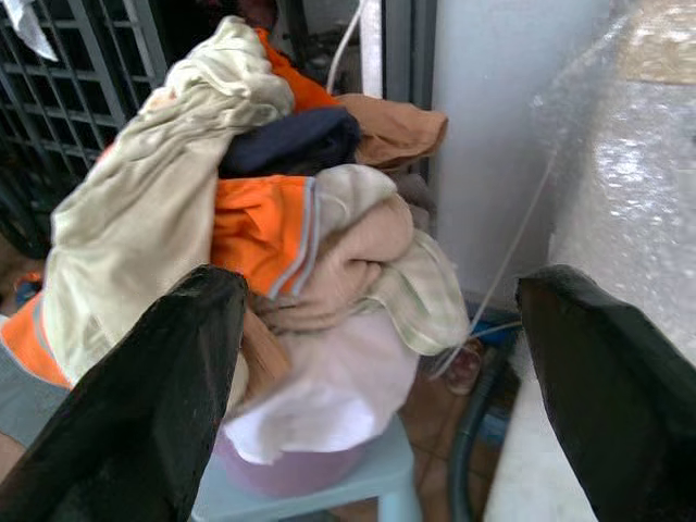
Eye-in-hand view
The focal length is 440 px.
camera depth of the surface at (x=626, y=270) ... 0.315 m
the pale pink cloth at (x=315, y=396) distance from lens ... 0.286 m
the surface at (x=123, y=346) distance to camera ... 0.066 m
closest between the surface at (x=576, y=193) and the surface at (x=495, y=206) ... the surface at (x=576, y=193)
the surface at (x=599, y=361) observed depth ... 0.070 m
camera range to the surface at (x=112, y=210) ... 0.279 m
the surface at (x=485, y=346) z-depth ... 1.054 m
